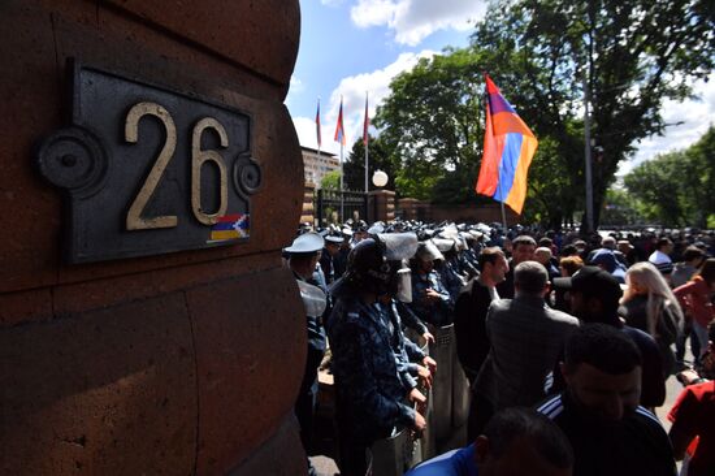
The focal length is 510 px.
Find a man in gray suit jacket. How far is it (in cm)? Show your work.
Position in the image: (520, 346)
Edge pixels: (477, 433), (545, 268)
Size in the image = √((545 - 477)² + (433 - 268)²) = 178 px
Real size ≈ 94.9 cm
Depth = focal length · real size / size in the image = 510 · 94.9 / 178 = 271.9 cm
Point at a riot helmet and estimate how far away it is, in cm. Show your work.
Position in the image: (378, 262)
Edge pixels: (352, 285), (412, 233)
Size in the image = √((412 - 352)² + (285 - 233)²) = 79 px
Real size ≈ 39.1 cm
Depth = focal length · real size / size in the image = 510 · 39.1 / 79 = 252.4 cm
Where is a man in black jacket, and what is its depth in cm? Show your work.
Position in the image: (603, 310)
Edge pixels: (576, 273), (664, 398)
Size in the image = √((664 - 576)² + (398 - 273)²) = 153 px
Real size ≈ 75.7 cm
Depth = focal length · real size / size in the image = 510 · 75.7 / 153 = 252.3 cm
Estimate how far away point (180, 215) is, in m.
1.323
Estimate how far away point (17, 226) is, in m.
1.079
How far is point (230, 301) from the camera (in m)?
1.478
